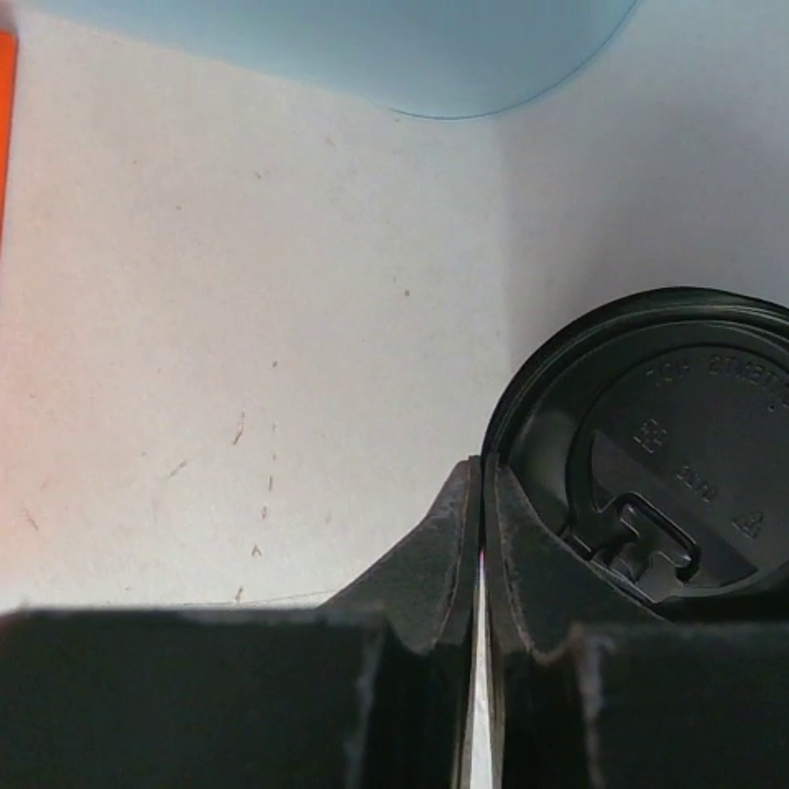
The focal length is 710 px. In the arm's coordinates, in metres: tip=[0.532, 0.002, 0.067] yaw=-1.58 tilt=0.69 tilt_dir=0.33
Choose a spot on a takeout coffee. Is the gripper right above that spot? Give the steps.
Takeout coffee: at (705, 452)
Going straight down, the gripper lands at: (533, 411)
Gap right in the image ≈ 0.045 m
Gap up in the image ≈ 0.005 m (measured parallel to the ground, though from here the point appears below the landing spot)
Image right, in the arm's axes = (cos(yaw), sin(yaw)) = (cos(-1.58), sin(-1.58)) = (-0.009, -1.000)
Image up, in the arm's axes = (-sin(yaw), cos(yaw)) = (1.000, -0.009)
Move = gap right × image right + gap up × image up = 0.045 × (-0.009, -1.000) + 0.005 × (1.000, -0.009) = (0.005, -0.045) m
New position = tip + move = (0.532, 0.002) + (0.005, -0.045) = (0.537, -0.043) m
Length of the move = √(0.005² + (-0.045)²) = 0.045 m
Lined up (within 0.02 m)? 0.045 ≥ 0.02, so no
